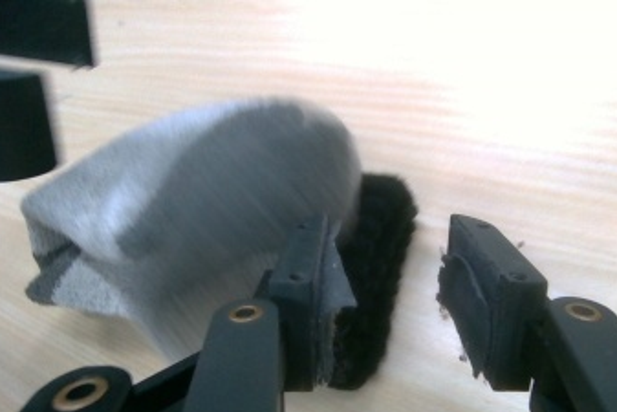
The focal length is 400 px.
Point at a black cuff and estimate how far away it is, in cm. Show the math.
Pixel: (378, 266)
Edges: (340, 389), (393, 176)
Apparent size = sqrt((393 - 340)^2 + (389 - 176)^2) = 219 px
True size ≈ 10.6 cm
Depth = focal length * true size / apparent size = 400 * 10.6 / 219 = 19.4 cm
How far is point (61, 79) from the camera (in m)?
0.36
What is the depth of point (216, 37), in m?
0.32
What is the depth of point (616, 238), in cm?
16.7
